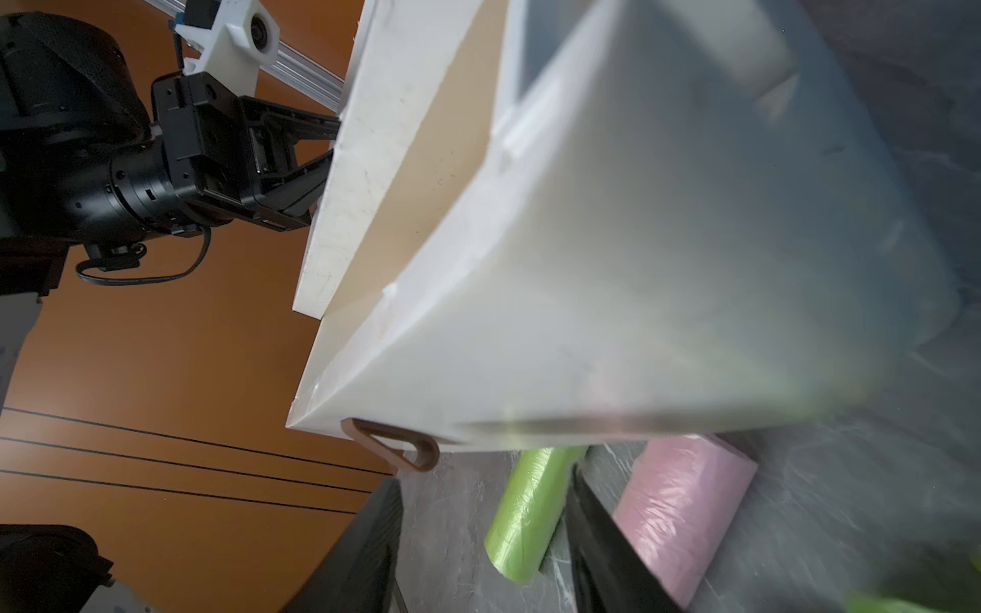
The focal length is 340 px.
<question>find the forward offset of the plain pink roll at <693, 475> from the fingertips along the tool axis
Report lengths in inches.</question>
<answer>2.4 inches</answer>
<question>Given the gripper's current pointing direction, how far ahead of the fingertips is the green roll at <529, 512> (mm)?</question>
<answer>114 millimetres</answer>
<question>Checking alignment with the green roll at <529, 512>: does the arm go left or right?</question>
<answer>right</answer>
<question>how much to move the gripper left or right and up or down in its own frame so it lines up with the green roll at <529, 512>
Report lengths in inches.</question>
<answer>right by 1.5 inches and down by 7.0 inches</answer>
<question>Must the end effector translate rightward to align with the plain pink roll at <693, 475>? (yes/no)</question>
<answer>yes</answer>
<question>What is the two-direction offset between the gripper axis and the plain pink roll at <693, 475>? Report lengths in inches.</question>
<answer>right by 4.4 inches and down by 2.8 inches</answer>
